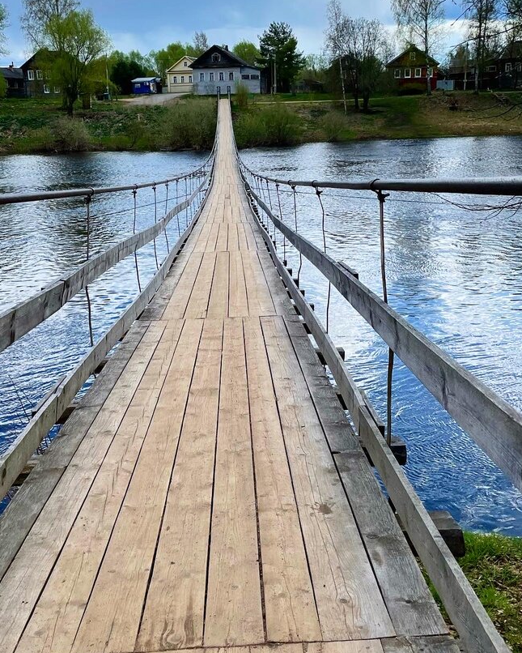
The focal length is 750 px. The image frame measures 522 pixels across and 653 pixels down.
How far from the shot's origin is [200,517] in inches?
91.9

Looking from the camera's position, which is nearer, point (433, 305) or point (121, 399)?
point (121, 399)

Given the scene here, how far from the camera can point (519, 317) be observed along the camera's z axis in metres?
9.36

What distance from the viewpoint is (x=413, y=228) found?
15817 mm

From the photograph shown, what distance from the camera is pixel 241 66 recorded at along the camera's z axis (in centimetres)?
7063

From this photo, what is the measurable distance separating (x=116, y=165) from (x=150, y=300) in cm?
2792

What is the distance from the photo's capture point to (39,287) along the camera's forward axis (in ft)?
36.9

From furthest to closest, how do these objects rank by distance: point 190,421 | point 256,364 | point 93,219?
point 93,219
point 256,364
point 190,421

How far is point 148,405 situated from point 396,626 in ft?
6.06

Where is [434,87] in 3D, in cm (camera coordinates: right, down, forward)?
(1437, -1988, 6190)

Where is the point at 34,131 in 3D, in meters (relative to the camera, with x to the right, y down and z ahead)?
(-13.55, -11.63, 43.78)

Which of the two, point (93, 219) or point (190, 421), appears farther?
point (93, 219)

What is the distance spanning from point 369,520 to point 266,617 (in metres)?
0.57

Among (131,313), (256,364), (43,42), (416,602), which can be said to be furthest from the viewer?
(43,42)

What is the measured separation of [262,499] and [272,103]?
5605 centimetres

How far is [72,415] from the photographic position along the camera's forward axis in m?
3.27

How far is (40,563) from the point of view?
2078 mm

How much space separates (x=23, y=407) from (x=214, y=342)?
292cm

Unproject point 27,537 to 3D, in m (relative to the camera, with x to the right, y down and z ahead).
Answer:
(-0.69, 0.62, 2.22)

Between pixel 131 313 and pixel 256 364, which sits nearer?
pixel 256 364

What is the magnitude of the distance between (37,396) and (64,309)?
122 inches

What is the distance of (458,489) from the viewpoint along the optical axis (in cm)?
555

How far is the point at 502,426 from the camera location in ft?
4.89
